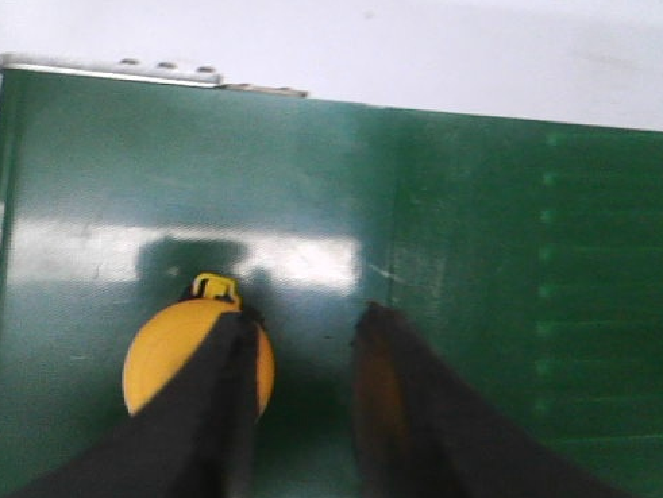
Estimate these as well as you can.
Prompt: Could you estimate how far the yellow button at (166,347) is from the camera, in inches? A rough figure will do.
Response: Around 7 in.

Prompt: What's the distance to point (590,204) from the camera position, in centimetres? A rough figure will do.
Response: Around 27 cm.

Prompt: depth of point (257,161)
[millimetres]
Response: Around 242 mm.

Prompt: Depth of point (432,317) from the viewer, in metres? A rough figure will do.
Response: Around 0.25 m.

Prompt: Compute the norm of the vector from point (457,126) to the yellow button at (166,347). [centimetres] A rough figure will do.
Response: Around 14 cm.

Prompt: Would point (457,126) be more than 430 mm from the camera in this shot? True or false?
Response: False.

